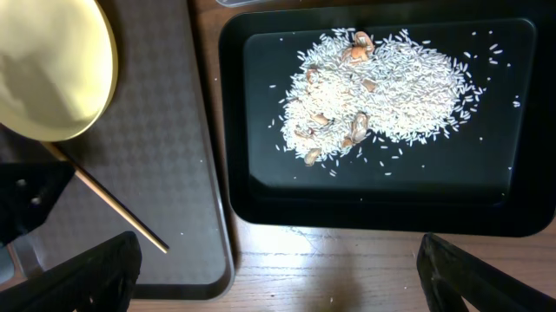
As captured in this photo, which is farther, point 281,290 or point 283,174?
point 281,290

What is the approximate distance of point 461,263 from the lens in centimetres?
7.4

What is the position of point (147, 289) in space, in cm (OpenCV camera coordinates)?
(-16.5, 17.3, 36.0)

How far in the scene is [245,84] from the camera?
0.908ft

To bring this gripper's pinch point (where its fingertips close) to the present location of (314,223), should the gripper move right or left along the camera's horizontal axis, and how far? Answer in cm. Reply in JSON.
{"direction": "right", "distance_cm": 3.9}

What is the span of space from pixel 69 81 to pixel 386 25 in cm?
32.8

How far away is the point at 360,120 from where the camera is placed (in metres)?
0.264

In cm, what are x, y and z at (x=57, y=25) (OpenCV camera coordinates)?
(-22.8, -13.5, 29.2)

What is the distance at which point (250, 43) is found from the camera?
0.267m

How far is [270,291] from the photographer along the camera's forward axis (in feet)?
1.094

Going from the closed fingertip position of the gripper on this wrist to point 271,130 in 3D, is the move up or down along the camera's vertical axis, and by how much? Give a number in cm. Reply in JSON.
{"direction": "up", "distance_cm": 5.9}

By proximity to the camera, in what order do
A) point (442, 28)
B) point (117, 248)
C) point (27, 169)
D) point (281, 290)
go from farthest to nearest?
point (281, 290) → point (27, 169) → point (442, 28) → point (117, 248)

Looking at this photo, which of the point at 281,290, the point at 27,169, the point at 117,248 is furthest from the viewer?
the point at 281,290

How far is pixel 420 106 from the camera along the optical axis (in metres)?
0.253

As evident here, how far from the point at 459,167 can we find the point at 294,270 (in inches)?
7.95

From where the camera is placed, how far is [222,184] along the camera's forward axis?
309 millimetres

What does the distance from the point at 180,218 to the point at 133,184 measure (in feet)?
0.223

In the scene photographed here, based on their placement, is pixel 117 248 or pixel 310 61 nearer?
pixel 117 248

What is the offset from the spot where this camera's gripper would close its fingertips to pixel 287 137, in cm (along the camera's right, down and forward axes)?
(1.3, -5.2, 18.7)

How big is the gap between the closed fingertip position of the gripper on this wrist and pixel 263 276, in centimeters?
26.0

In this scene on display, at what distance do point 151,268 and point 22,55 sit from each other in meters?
0.285

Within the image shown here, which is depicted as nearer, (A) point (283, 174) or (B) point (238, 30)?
(B) point (238, 30)

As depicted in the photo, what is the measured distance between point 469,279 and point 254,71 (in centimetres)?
24.1

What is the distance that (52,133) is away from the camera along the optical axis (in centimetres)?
32.2

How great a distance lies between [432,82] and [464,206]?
0.124 metres

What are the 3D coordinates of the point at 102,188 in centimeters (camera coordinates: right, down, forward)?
(-20.7, 4.1, 33.6)

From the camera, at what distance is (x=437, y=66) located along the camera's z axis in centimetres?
24.3
